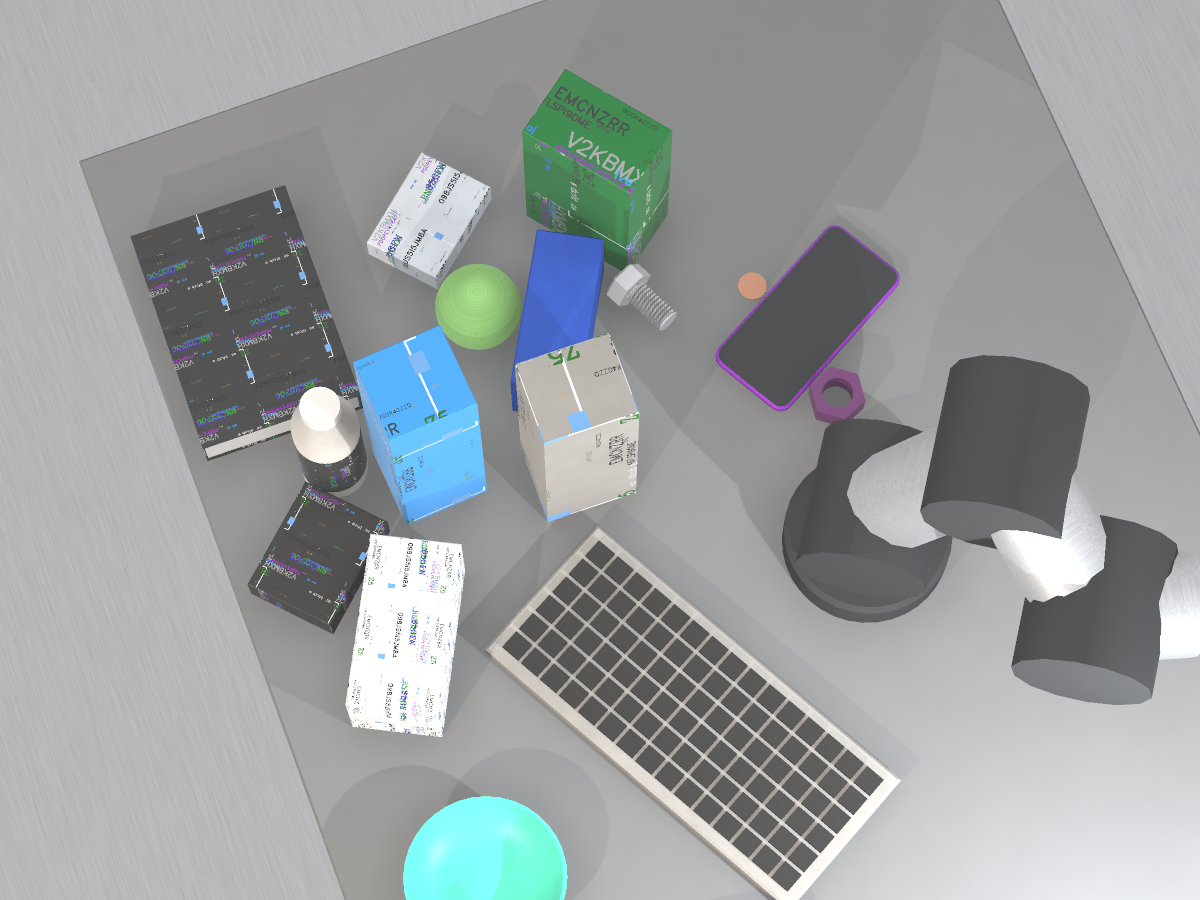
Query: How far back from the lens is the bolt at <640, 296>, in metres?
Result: 2.46 m
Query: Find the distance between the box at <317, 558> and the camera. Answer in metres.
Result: 2.39 m
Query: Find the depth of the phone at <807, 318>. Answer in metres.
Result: 2.47 m
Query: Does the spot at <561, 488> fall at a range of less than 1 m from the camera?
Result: nope
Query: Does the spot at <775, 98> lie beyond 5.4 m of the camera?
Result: nope
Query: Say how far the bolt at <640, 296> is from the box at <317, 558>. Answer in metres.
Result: 0.33 m
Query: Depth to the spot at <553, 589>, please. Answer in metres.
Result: 2.40 m
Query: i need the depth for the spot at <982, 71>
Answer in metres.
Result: 2.55 m
